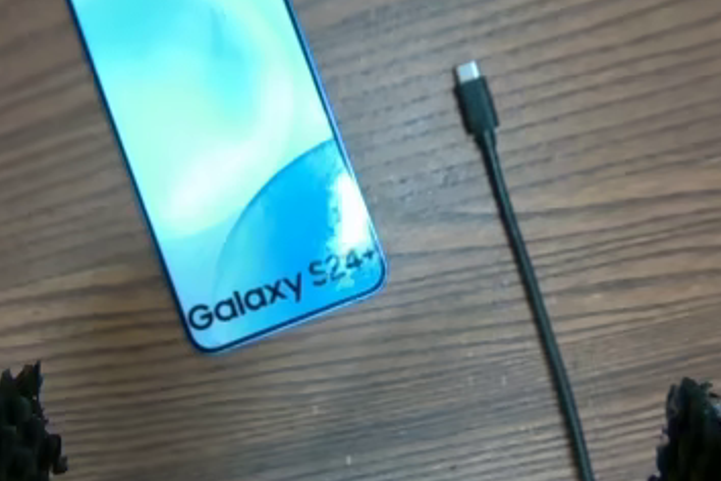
Looking down the gripper's axis, the fingertips are behind the phone at (188, 25) by 16.8 cm.
Aligning the claw with the phone at (188, 25) in the gripper frame takes 6.1 cm left and 2.0 cm up.
